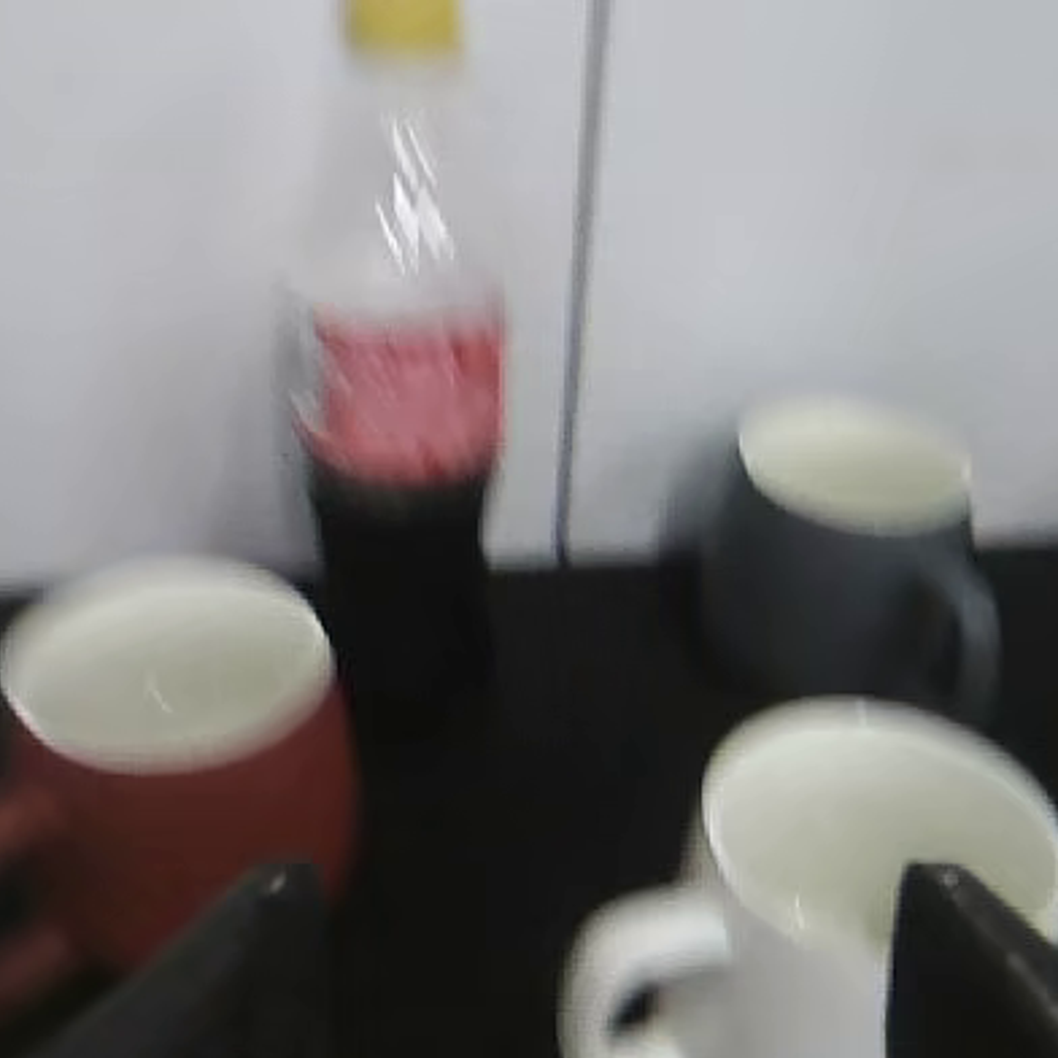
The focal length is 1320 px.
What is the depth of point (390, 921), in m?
0.357
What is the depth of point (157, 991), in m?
0.097
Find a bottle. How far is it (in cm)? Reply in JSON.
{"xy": [400, 309], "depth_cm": 34.2}
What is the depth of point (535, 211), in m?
0.442
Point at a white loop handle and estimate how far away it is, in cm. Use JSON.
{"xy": [654, 937], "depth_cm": 27.3}
